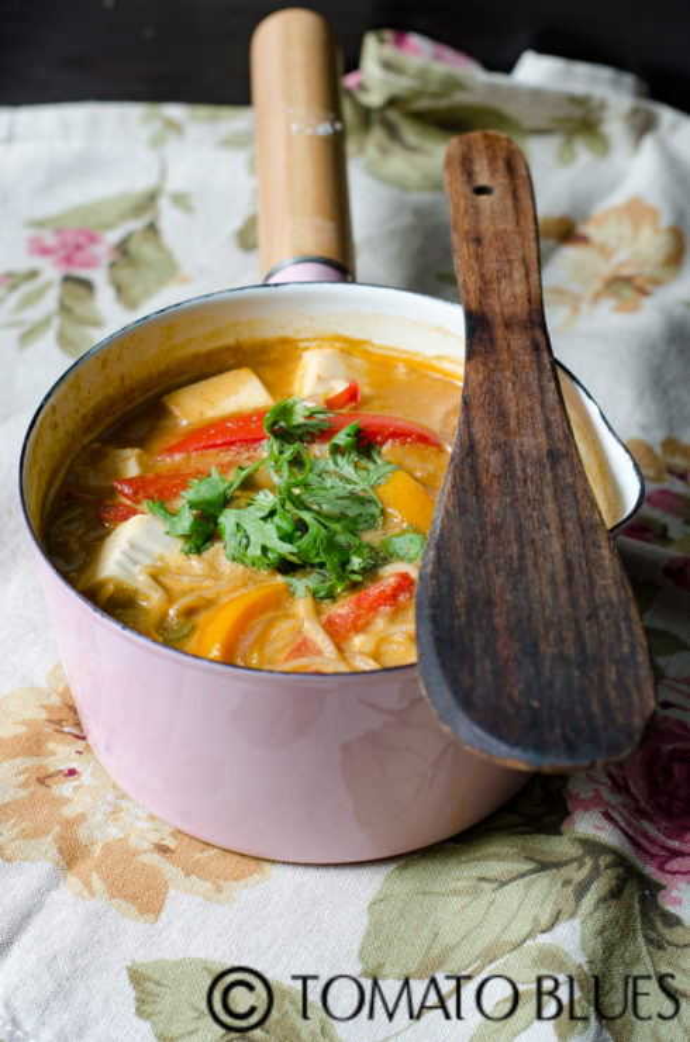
[request] For a 4 cm opening, is the fresh herb garnish at (x=296, y=507) narrow enough?
[reply] No
[request] What would the red bell pepper slice at (x=255, y=432) measure tip to tip in centimetres? Just the number.
[reply] 8.2
[request] Can you tell me which is farther away, the wooden spatula or the tofu cube at (x=218, y=397)?
[reply] tofu cube
[request] Determine the distance from the fresh herb garnish at (x=296, y=507) to the red bell pepper slice at (x=255, y=432). [centimetres] Just the number.
[reply] 5.2
